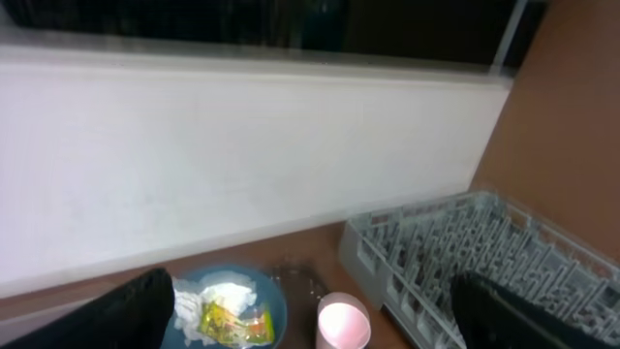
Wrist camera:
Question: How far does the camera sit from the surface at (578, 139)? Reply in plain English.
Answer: That's 793 millimeters.

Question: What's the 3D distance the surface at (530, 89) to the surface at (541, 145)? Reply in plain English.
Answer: I get 161 millimeters.

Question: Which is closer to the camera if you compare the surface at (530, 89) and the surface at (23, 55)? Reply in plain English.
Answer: I'd say the surface at (23, 55).

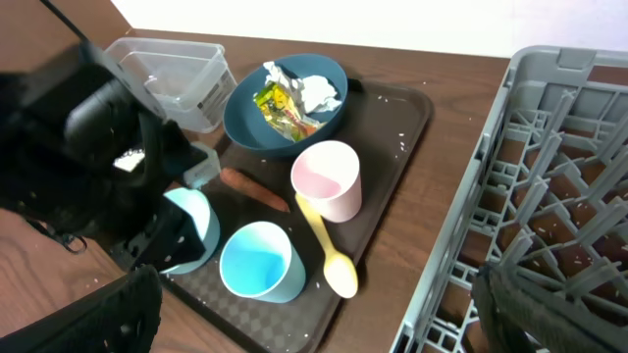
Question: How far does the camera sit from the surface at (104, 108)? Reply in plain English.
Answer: That's 209 millimeters.

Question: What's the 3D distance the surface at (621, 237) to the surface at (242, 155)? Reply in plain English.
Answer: I get 469 millimeters.

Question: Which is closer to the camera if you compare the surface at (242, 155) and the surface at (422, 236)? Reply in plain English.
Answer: I'd say the surface at (422, 236).

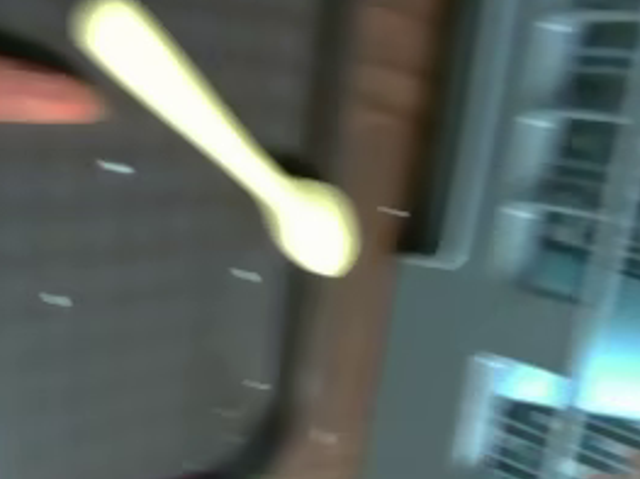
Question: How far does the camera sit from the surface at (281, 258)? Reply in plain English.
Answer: That's 341 millimeters.

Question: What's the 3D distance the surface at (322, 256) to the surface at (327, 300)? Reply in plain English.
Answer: I get 50 millimeters.

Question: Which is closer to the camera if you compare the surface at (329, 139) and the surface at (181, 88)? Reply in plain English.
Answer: I'd say the surface at (181, 88).

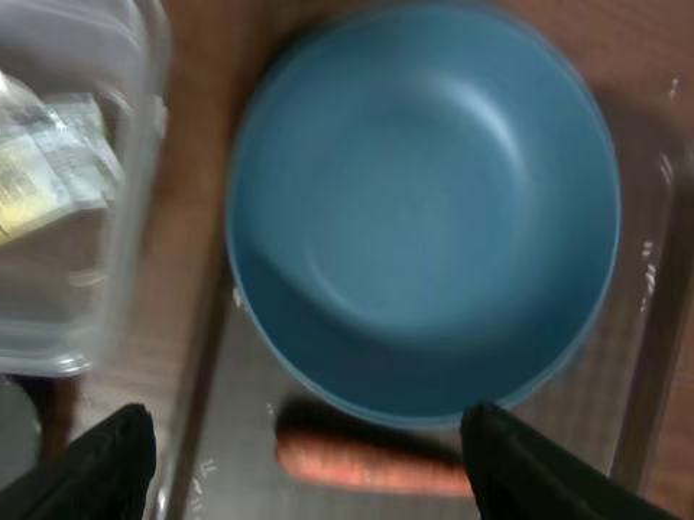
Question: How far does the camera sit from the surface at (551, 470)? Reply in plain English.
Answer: That's 68 millimeters.

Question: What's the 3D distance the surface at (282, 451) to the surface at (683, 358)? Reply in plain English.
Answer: I get 287 millimeters.

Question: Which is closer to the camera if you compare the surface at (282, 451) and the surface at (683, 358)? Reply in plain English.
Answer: I'd say the surface at (282, 451).

